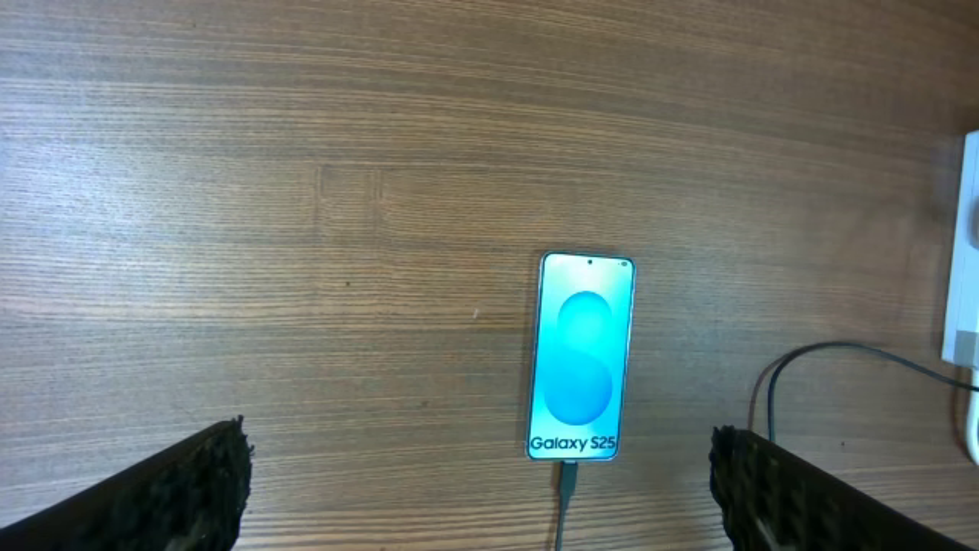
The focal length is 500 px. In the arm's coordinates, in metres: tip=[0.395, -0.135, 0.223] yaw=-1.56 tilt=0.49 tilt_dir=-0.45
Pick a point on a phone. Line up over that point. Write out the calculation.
Phone: pixel (586, 290)
Going straight down, the gripper lands at: (406, 319)
Offset right in the picture ≈ 0.123 m
Offset up in the picture ≈ 0.020 m
Picture right, in the arm's axes = (cos(yaw), sin(yaw)) = (cos(-1.56), sin(-1.56)) = (0.011, -1.000)
Picture up, in the arm's axes = (-sin(yaw), cos(yaw)) = (1.000, 0.011)
Move = offset right * picture right + offset up * picture up = 0.123 * (0.011, -1.000) + 0.020 * (1.000, 0.011) = (0.021, -0.123) m
New position = tip + move = (0.395, -0.135) + (0.021, -0.123) = (0.416, -0.258) m
Length of the move = sqrt(0.021^2 + (-0.123)^2) = 0.125 m
Lined up before the move (within 0.02 m)? 0.125 >= 0.02, so no
